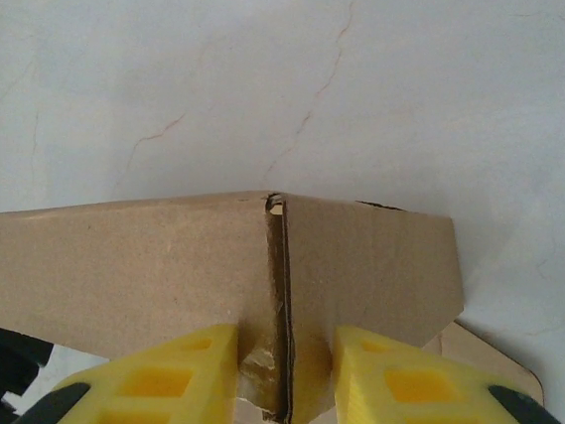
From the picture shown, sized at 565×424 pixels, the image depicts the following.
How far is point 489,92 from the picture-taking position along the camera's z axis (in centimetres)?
19.6

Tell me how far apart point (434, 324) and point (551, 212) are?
79 millimetres

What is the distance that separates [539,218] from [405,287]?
0.303 ft

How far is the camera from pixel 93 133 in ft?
1.339

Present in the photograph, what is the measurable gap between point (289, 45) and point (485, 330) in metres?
0.211

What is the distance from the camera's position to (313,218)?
0.096 meters

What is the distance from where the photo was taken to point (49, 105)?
461 millimetres

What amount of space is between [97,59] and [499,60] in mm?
373

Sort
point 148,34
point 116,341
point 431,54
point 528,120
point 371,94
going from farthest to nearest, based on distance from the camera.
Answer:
point 148,34 → point 371,94 → point 431,54 → point 528,120 → point 116,341

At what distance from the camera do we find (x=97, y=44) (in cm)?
39.6

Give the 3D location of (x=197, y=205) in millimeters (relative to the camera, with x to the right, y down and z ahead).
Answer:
(-21, -2, 98)

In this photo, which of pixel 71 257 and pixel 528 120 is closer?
pixel 71 257

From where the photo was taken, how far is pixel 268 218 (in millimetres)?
84

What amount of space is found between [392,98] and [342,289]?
0.510 feet

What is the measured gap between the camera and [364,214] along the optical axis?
12.1 cm

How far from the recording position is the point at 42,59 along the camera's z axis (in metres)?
0.467

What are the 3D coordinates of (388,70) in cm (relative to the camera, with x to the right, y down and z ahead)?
(6.2, -8.3, 22.5)

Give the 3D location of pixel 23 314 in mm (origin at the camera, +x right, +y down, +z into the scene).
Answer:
(-109, 43, 163)

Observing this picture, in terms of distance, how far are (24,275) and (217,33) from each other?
224 mm

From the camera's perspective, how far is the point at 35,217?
0.153 m

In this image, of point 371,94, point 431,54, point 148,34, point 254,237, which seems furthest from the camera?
point 148,34

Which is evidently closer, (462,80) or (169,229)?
(169,229)

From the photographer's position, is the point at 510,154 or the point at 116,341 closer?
the point at 116,341
